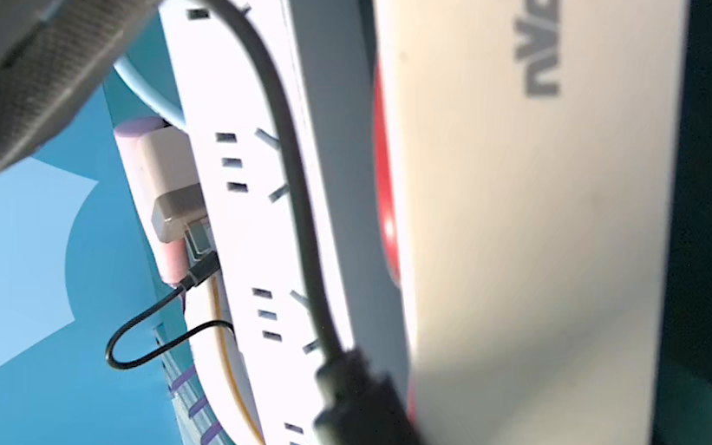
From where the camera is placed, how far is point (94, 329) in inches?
27.76

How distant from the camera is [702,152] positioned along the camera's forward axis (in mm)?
76

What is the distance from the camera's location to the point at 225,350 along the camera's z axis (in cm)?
36.1

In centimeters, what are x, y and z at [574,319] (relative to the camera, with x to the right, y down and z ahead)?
(2.4, 1.0, 6.3)

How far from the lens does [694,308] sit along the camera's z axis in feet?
0.286

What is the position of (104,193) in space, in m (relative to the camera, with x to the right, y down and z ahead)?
(-0.226, -0.032, 0.638)

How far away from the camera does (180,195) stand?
33.3 centimetres

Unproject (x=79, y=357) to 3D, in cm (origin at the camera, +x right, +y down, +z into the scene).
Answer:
(-26.6, 12.0, 71.5)

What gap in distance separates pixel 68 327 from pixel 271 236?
1.948 feet

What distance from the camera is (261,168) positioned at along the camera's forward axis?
0.152m

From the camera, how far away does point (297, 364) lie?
17.6 centimetres

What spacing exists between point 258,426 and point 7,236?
1.223 feet

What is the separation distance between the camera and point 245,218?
0.165m

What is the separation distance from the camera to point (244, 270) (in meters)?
0.176
